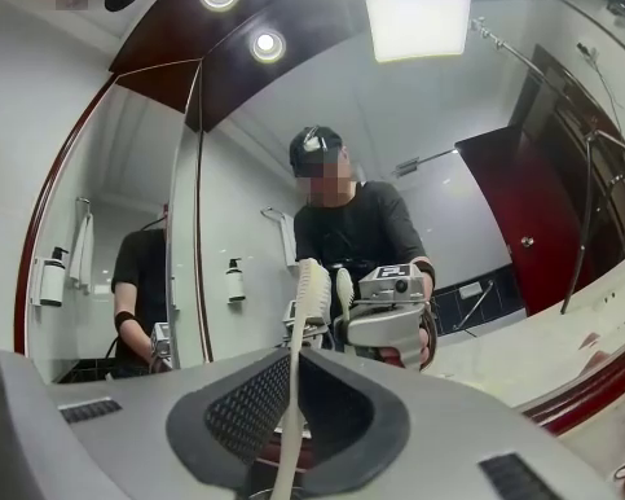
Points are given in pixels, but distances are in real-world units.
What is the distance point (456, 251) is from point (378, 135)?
1444 mm

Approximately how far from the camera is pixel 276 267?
3.519 ft

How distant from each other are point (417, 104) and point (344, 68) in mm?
642

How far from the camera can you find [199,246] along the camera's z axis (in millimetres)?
653

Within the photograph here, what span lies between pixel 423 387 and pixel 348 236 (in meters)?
0.675

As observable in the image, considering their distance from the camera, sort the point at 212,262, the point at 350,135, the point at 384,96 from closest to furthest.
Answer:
1. the point at 212,262
2. the point at 384,96
3. the point at 350,135

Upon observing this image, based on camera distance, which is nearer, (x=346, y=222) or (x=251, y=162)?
(x=346, y=222)

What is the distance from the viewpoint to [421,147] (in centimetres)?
158.9

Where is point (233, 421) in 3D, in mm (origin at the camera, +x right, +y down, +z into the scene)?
(-27, 61, 52)

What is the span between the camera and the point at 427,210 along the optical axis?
2.040m

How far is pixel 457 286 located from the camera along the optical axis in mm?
1820

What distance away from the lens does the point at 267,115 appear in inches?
41.98

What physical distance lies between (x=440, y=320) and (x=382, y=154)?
1.788m

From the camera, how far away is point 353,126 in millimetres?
1291

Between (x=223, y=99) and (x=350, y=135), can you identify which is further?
(x=350, y=135)

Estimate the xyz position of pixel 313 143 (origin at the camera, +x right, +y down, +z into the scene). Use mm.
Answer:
(8, -325, 550)

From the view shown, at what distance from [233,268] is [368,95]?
4.299 feet

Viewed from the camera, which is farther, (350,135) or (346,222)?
(350,135)

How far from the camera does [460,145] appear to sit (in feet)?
4.041

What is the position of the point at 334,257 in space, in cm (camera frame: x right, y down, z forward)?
(8.5, 2.8, 75.1)

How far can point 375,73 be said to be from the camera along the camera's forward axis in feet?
2.972

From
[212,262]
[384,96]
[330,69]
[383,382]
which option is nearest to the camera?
[383,382]

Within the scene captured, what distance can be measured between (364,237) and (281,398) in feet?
2.190
